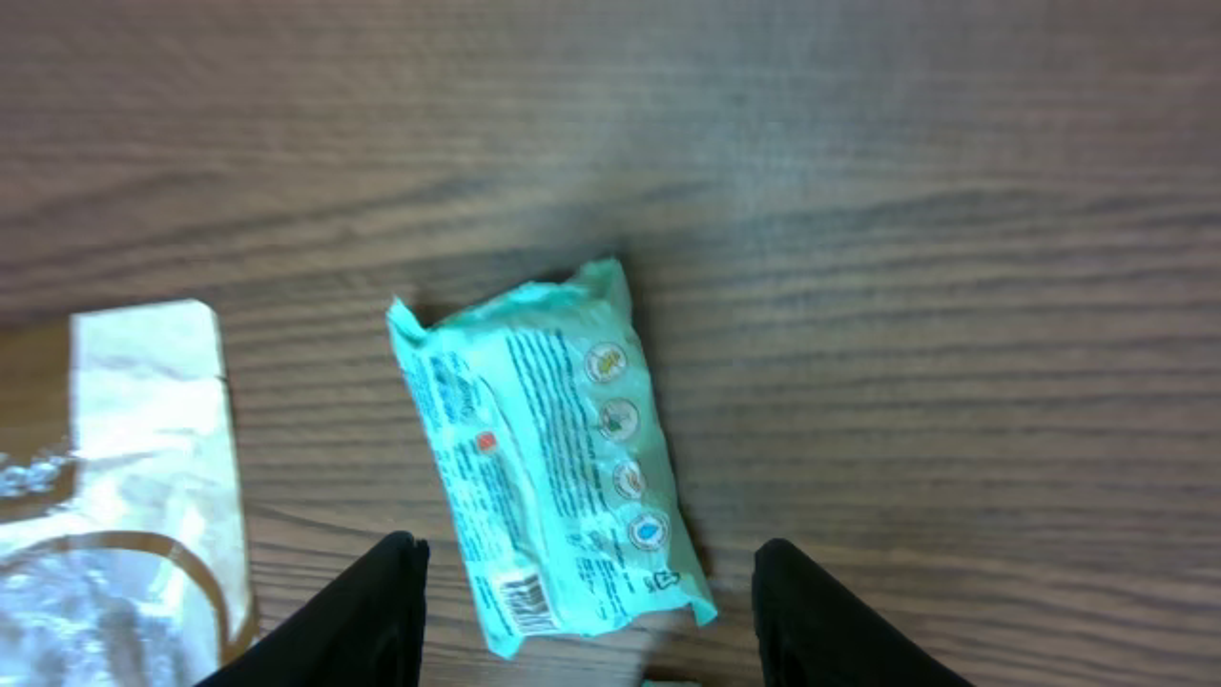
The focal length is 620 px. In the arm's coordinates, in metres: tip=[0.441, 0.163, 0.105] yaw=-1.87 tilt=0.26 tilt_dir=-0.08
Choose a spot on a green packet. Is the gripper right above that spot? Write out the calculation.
Green packet: at (527, 371)
Spot straight below the gripper: (623, 407)
Offset right in the image ≈ -0.027 m
Offset up in the image ≈ 0.010 m
Image right, in the arm's axes = (cos(yaw), sin(yaw)) = (cos(-1.87), sin(-1.87)) = (-0.295, -0.956)
Image up, in the arm's axes = (-sin(yaw), cos(yaw)) = (0.956, -0.295)
Move = offset right * image right + offset up * image up = -0.027 * (-0.295, -0.956) + 0.010 * (0.956, -0.295) = (0.018, 0.023) m
Goal = tip + move = (0.441, 0.163) + (0.018, 0.023) = (0.459, 0.186) m
Length of the move = sqrt(0.018^2 + 0.023^2) = 0.029 m
Lined up (within 0.02 m)? 0.029 >= 0.02, so no
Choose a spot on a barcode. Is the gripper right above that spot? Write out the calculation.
Barcode: at (523, 594)
Spot straight below the gripper: (623, 407)
Offset right in the image ≈ -0.031 m
Offset up in the image ≈ -0.063 m
Image right, in the arm's axes = (cos(yaw), sin(yaw)) = (cos(-1.87), sin(-1.87)) = (-0.295, -0.956)
Image up, in the arm's axes = (-sin(yaw), cos(yaw)) = (0.956, -0.295)
Move = offset right * image right + offset up * image up = -0.031 * (-0.295, -0.956) + (-0.063) * (0.956, -0.295) = (-0.051, 0.048) m
Goal = tip + move = (0.441, 0.163) + (-0.051, 0.048) = (0.390, 0.211) m
Length of the move = sqrt((-0.051)^2 + 0.048^2) = 0.070 m
Lined up (within 0.02 m)? 0.070 >= 0.02, so no
